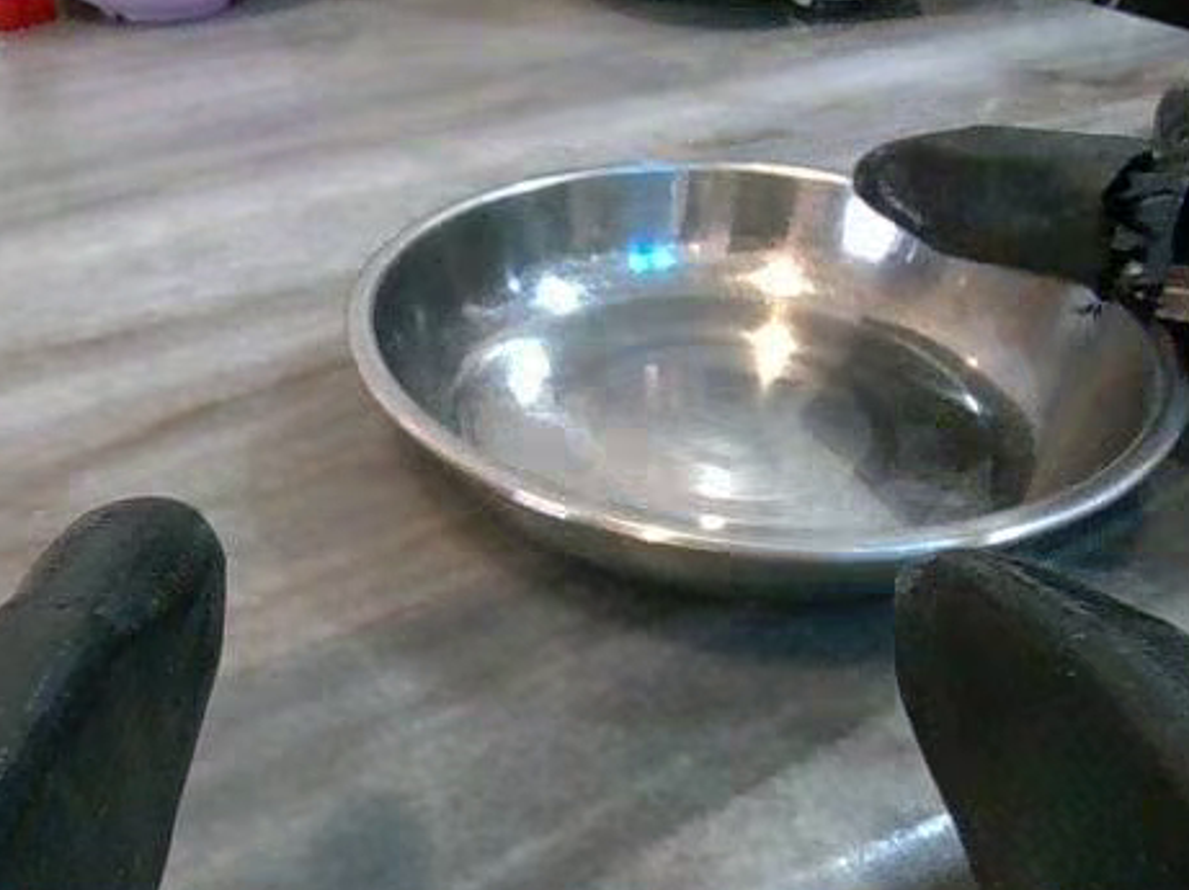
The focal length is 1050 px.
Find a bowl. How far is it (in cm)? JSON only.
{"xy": [767, 367], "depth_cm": 24.5}
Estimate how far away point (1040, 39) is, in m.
0.480
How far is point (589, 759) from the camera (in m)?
0.159
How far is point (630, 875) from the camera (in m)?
0.143
